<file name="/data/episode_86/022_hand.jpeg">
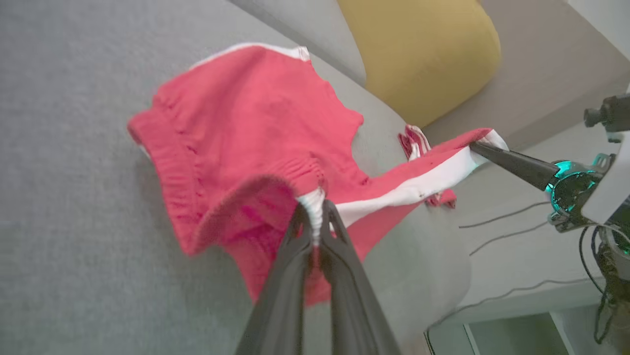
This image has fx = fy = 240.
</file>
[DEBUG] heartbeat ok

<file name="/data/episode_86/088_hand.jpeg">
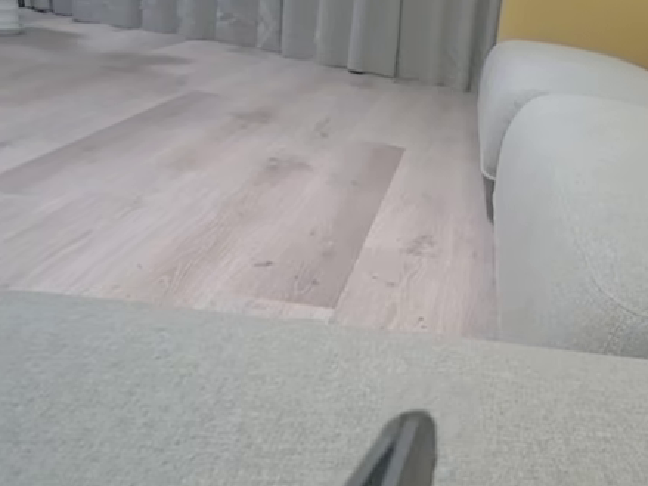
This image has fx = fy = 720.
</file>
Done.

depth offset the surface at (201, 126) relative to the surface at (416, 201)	43 cm
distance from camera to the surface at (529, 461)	27 cm
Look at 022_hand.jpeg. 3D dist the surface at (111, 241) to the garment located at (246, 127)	13 cm
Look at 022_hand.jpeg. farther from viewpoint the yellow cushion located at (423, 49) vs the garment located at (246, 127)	The yellow cushion
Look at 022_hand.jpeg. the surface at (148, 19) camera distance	21 cm
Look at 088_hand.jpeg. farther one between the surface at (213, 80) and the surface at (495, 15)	The surface at (495, 15)
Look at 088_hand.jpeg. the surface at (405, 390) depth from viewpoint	32 cm
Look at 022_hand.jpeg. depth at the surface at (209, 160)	17 cm
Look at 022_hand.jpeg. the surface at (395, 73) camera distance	74 cm
